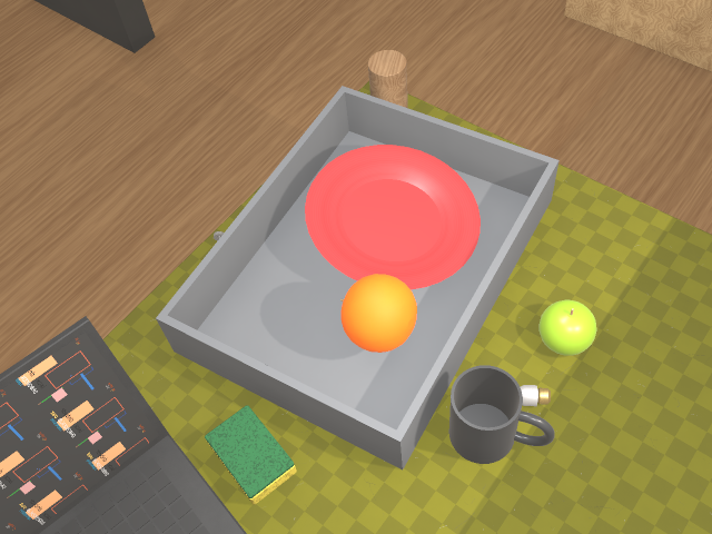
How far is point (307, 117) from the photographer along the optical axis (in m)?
2.008

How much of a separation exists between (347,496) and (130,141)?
56.21 inches

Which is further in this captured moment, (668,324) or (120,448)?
(668,324)

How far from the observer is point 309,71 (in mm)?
2104

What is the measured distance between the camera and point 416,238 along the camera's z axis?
3.120 feet

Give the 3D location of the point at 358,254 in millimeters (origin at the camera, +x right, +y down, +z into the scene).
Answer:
(3, -15, 928)

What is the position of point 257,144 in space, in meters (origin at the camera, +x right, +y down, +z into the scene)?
(-0.243, -0.303, 1.969)

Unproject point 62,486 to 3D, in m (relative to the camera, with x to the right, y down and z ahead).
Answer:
(-0.291, 0.218, 0.793)

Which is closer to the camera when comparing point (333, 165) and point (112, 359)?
point (112, 359)

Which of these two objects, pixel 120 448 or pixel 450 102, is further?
pixel 450 102

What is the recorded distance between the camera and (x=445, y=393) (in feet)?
2.854

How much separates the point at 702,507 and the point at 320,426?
0.389 metres

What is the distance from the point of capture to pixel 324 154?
1.059 meters

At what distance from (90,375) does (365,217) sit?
1.220ft

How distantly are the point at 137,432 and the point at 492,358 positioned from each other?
1.275ft

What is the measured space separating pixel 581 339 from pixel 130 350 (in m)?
0.509

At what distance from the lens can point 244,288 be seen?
0.965 m

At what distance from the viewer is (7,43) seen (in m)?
2.268

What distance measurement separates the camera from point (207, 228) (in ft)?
6.001

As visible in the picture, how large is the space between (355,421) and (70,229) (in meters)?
1.285

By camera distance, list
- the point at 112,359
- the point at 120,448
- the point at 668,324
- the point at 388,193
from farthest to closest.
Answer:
the point at 388,193, the point at 668,324, the point at 120,448, the point at 112,359

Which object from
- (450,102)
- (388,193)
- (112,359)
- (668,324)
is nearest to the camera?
(112,359)

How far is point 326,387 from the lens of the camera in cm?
88.1
